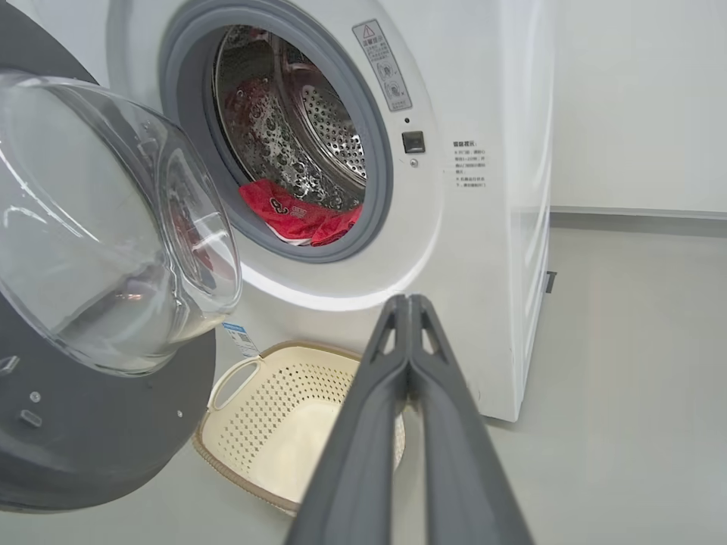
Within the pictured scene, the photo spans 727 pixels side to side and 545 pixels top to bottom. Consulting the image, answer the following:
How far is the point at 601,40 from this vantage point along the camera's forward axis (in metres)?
0.629

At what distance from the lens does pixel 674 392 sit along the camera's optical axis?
0.512m

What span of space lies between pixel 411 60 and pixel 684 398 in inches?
23.29

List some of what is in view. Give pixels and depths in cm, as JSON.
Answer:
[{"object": "washing machine door", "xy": [61, 228], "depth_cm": 25.3}]

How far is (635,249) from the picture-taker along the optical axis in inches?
30.45

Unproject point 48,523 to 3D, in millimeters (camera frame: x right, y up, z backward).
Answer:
(-504, -401, -604)

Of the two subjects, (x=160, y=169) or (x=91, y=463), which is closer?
(x=91, y=463)

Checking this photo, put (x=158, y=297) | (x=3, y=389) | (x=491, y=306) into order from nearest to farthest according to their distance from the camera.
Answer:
(x=3, y=389)
(x=158, y=297)
(x=491, y=306)

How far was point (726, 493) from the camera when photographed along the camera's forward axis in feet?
1.301

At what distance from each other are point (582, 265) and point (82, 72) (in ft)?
2.886

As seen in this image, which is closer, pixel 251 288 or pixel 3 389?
pixel 3 389

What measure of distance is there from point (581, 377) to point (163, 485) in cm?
69.1

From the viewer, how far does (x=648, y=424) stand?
1.596 feet

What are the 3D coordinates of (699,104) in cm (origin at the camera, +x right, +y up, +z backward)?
(60.6, 30.6, -61.2)

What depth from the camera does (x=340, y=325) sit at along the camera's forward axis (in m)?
0.557

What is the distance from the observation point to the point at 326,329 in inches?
22.93

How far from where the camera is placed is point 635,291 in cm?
68.2

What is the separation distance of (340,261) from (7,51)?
35.8cm
